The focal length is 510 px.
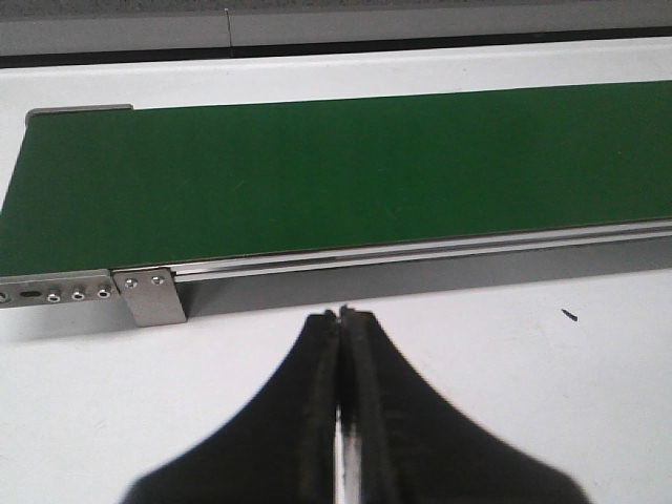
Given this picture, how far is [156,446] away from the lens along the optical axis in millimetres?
323

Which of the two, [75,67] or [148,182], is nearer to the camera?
[148,182]

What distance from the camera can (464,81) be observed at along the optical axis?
1.882 feet

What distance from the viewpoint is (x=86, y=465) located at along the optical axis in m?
0.314

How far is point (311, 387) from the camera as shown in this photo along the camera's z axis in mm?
85

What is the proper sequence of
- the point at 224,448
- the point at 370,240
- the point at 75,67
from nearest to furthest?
the point at 224,448
the point at 370,240
the point at 75,67

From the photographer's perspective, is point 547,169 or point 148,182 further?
point 547,169

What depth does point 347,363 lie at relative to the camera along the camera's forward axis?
103 mm

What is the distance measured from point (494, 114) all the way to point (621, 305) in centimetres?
18.1

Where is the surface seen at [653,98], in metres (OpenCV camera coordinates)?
(0.276, -0.114, 0.452)

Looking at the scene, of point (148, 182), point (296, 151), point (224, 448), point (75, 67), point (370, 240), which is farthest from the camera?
point (75, 67)

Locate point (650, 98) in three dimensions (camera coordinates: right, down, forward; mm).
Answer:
(273, -114, 452)

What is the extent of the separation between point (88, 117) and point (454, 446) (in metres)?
0.409

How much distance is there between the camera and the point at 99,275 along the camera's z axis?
31.6 centimetres

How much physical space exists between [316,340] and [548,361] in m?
0.321

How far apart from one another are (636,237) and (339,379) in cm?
35.2

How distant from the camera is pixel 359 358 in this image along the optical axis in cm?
9.5

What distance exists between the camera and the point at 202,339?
36.8 centimetres

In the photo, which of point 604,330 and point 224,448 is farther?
point 604,330

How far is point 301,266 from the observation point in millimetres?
343

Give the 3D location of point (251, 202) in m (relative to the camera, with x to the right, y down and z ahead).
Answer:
(-0.059, -0.019, 0.358)

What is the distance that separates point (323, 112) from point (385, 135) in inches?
2.18

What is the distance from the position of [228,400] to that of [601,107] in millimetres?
380
